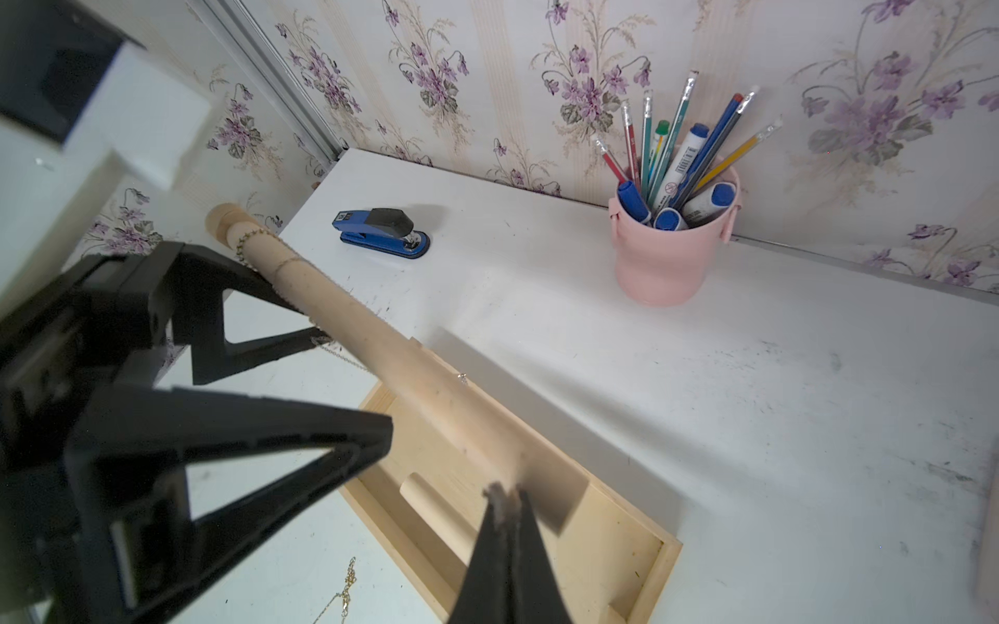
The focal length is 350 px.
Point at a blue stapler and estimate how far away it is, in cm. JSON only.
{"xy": [380, 228], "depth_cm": 46.8}
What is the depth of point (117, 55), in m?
0.087
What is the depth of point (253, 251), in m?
0.178
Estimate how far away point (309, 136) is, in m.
0.660
